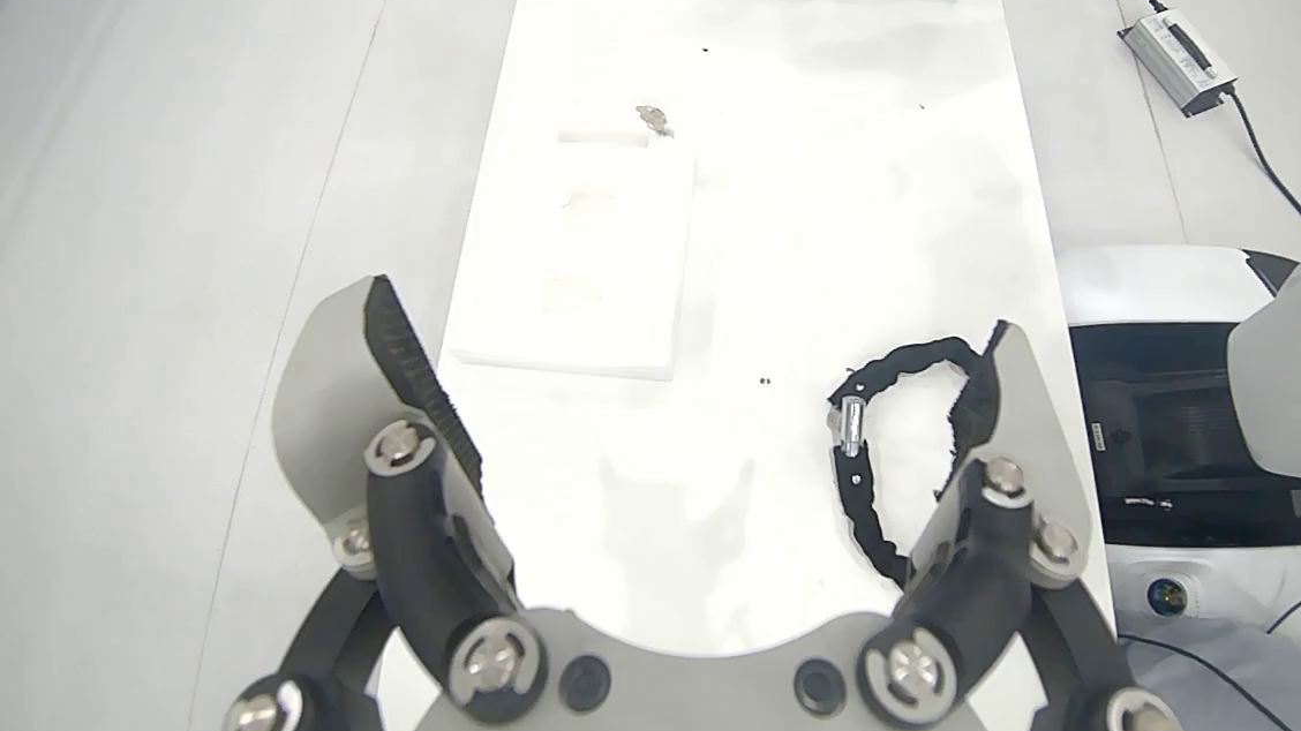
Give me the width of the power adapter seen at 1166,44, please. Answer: I'd estimate 15.2 centimetres.
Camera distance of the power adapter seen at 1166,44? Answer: That's 132.9 centimetres.
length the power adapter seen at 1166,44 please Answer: Roughly 28.4 centimetres.
